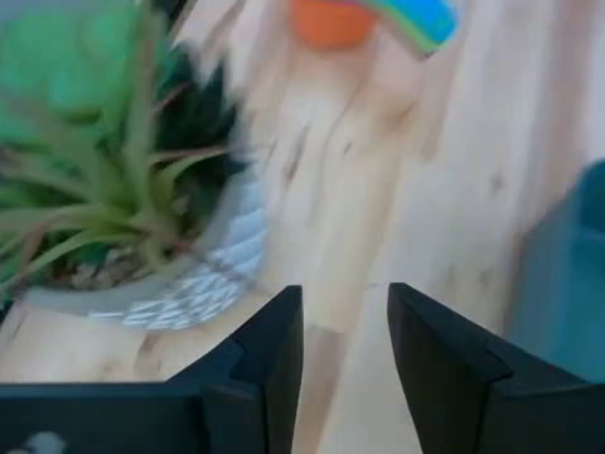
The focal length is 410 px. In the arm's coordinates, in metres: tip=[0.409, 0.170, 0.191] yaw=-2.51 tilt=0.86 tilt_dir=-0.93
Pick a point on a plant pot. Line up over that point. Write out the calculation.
Plant pot: pixel (179, 296)
Spot straight below the gripper: (325, 394)
Error right in the picture ≈ -0.070 m
Error up in the picture ≈ 0.028 m
Picture right, in the arm's axes = (cos(yaw), sin(yaw)) = (cos(-2.51), sin(-2.51)) = (-0.807, -0.590)
Picture up, in the arm's axes = (-sin(yaw), cos(yaw)) = (0.590, -0.807)
Move = error right · picture right + error up · picture up = -0.070 · (-0.807, -0.590) + 0.028 · (0.590, -0.807) = (0.073, 0.019) m
New position = tip + move = (0.409, 0.170) + (0.073, 0.019) = (0.482, 0.189) m
Distance to move = √(0.073² + 0.019²) = 0.075 m
Lined up to begin with (within 0.02 m)? 0.075 ≥ 0.02, so no
